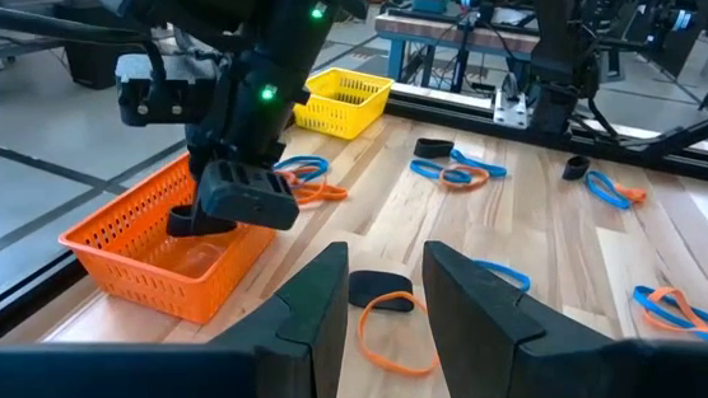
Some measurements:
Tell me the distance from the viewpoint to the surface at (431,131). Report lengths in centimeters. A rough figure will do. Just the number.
64
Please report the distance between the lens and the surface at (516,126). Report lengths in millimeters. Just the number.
632
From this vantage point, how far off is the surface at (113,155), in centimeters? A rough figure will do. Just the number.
224
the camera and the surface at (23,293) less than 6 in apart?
no
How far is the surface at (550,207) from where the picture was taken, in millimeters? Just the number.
476
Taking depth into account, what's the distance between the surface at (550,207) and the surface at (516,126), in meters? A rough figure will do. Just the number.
0.20
